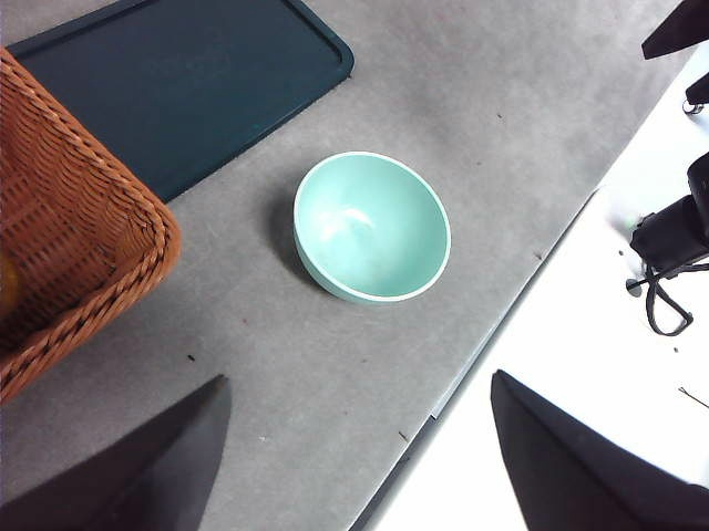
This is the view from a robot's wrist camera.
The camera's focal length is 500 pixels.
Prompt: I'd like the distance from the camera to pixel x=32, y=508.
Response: 7.1 cm

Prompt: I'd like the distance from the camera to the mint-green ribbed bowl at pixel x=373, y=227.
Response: 42.0 cm

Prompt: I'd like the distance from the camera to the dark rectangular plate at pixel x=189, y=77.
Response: 41.8 cm

